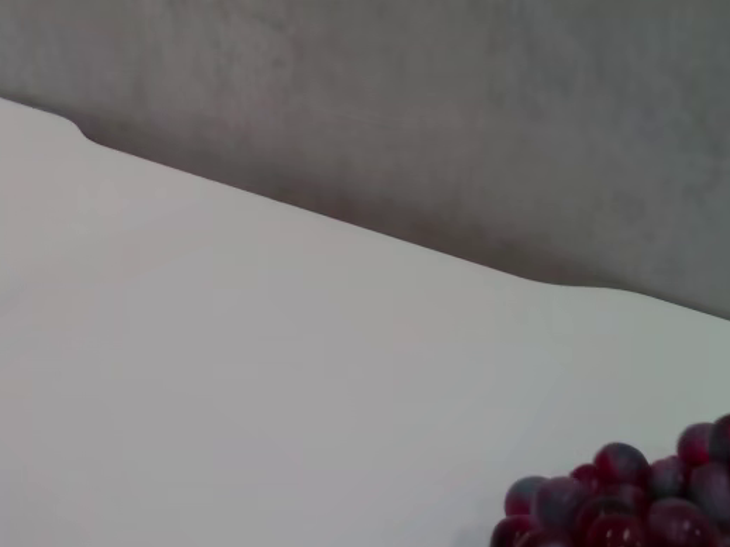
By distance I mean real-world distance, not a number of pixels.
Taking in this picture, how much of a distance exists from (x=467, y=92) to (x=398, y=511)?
0.264 meters

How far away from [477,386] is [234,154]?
29.0 cm

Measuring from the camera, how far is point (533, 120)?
0.470 metres

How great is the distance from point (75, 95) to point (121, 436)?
39.8 cm

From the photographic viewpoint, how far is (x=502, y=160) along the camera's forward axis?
489 mm

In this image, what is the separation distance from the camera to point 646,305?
454 mm

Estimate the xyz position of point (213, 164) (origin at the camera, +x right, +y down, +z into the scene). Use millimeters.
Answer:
(-106, -77, 605)

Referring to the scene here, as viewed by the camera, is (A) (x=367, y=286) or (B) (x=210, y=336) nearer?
(B) (x=210, y=336)

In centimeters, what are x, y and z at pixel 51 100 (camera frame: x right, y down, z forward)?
(-23.8, -13.2, 66.6)

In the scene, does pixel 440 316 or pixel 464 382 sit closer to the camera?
pixel 464 382

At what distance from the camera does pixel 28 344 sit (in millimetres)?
372

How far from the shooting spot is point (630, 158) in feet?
1.483

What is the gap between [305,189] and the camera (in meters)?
0.572

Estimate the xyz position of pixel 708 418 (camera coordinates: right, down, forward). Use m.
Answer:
(0.149, 0.063, 0.367)

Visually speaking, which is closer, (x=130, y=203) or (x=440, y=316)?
(x=440, y=316)

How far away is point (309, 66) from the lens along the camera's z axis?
52.8 cm

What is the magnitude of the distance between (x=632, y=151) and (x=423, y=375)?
0.177 metres

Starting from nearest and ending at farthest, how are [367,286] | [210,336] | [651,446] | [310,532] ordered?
[310,532] → [651,446] → [210,336] → [367,286]

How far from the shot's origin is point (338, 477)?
1.026ft

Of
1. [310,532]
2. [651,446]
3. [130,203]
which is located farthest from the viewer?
[130,203]

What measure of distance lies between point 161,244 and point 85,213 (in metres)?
0.058

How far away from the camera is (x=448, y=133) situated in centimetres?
49.9

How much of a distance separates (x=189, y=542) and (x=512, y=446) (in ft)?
0.425
